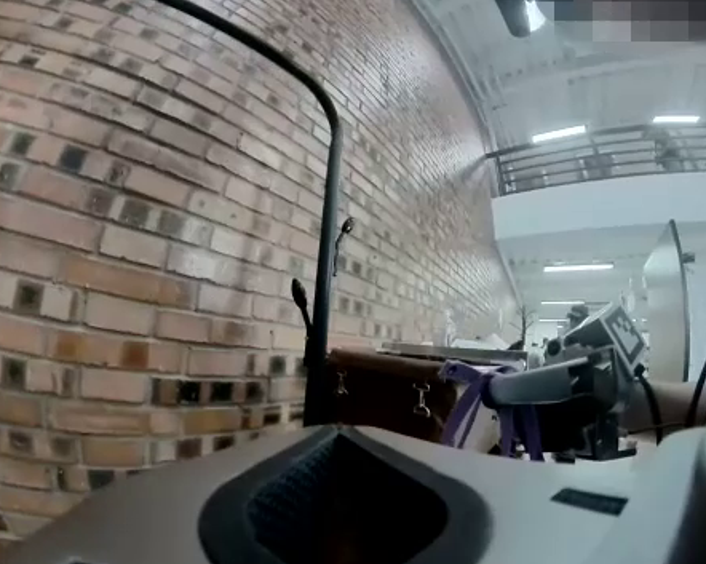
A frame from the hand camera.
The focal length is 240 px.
Could you work out the distance between pixel 312,147 and pixel 291,337? (in inches) Digits only. Answer: 21.6
depth from camera for pixel 312,147
(in inches) Digits only. Answer: 26.4
What's the depth to pixel 543,210? (in inches) Digits only. Answer: 111.8
What distance is pixel 291,337 from the camera at? (in inches) Digits only. Answer: 22.2
What's the depth of pixel 409,320 in this frame? (in inches) Digits only. Answer: 40.4
If you measured straight from pixel 337,336 to pixel 409,320 with a ruler, what would you get? (in inches) Digits only. Answer: 17.7
I want to know how far pixel 219,368 is from the camera. (in inches) Digits only. Answer: 16.6
I'm trying to tell which is farther from the camera, pixel 286,411 or pixel 337,336. Answer: pixel 337,336
